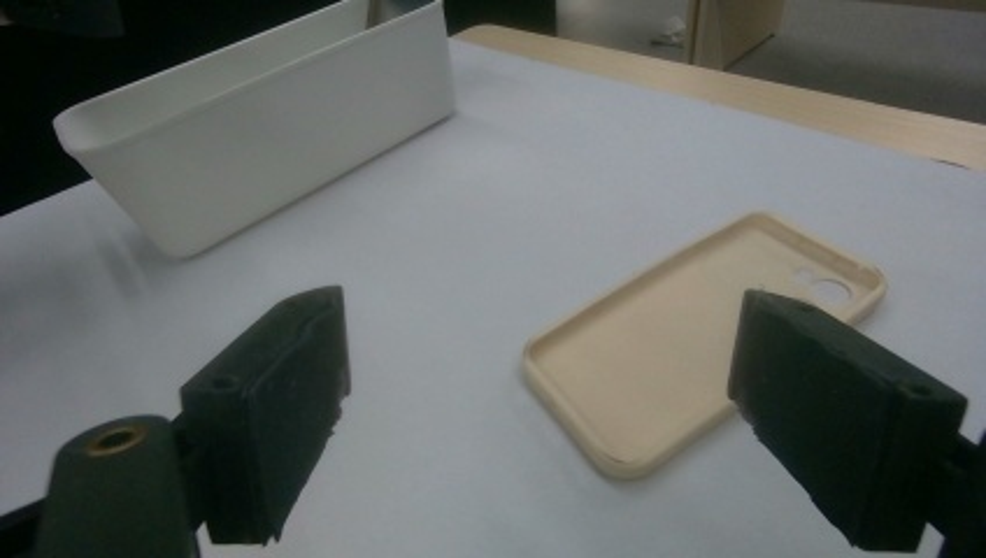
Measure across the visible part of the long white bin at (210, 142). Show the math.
True size ≈ 25.7 cm
Edge pixels: (109, 189), (447, 58)
Size in pixels = sqrt((447 - 109)^2 + (189 - 58)^2) = 362 px
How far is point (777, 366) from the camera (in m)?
0.084
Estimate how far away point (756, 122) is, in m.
0.368
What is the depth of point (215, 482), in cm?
6.6
